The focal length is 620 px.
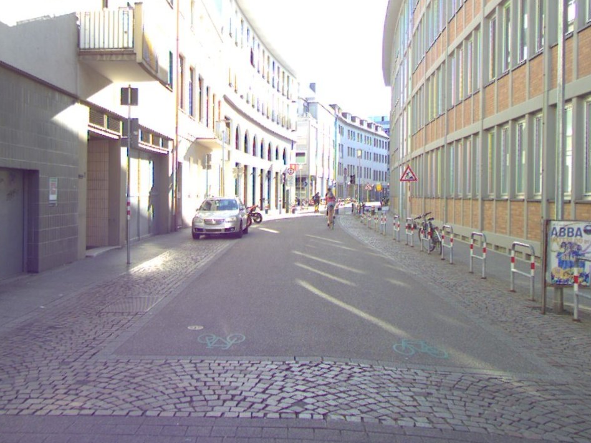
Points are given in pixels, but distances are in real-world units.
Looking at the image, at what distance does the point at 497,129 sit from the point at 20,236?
1347 cm

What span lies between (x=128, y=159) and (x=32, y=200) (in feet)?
25.7

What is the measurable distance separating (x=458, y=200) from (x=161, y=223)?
35.7ft

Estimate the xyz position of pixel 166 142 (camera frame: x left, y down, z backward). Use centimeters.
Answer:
(495, -290, -2320)

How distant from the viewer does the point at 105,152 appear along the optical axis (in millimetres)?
16652

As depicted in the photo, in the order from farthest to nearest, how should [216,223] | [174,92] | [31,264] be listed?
[174,92] > [216,223] > [31,264]

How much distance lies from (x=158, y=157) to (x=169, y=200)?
1.65 metres

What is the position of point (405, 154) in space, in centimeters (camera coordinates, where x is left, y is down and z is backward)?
(-659, -400, -3957)

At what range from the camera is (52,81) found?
1145 centimetres

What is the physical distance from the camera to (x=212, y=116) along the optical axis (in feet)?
113

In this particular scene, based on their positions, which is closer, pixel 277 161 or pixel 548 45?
pixel 548 45

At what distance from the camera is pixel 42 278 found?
10.6 m

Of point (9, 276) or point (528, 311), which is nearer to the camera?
point (528, 311)

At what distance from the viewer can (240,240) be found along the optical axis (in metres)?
19.5

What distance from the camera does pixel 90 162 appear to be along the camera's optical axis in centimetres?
1666

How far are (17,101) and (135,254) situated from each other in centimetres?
571

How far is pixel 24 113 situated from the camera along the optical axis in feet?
34.1

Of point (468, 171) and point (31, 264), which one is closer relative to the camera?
point (31, 264)

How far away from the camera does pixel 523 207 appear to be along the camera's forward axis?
642 inches

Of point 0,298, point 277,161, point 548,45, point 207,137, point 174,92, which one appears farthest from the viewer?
point 277,161

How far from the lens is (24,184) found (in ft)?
36.4

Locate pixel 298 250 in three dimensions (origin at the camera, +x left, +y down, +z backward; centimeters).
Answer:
(-2, 70, -1589)

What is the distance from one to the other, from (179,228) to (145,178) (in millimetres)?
4135
